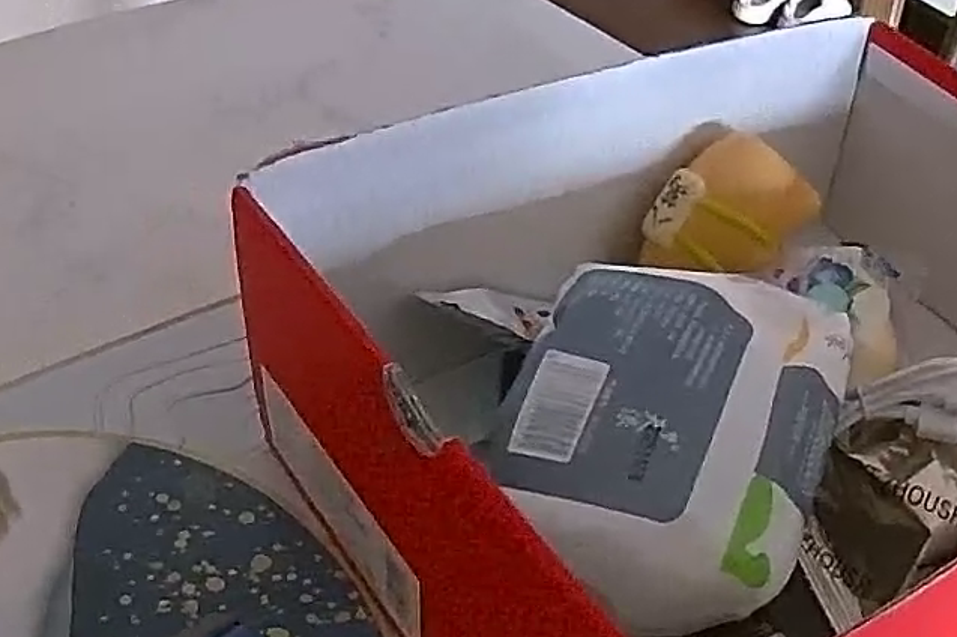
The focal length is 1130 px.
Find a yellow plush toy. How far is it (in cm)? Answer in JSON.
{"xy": [730, 206], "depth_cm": 40.6}
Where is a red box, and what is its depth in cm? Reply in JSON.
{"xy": [483, 559], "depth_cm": 24.9}
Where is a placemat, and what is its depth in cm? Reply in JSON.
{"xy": [227, 559], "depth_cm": 34.2}
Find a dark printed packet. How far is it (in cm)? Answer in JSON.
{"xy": [918, 514], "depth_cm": 33.2}
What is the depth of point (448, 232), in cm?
37.2
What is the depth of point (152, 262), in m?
0.445
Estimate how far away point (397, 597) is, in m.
0.316
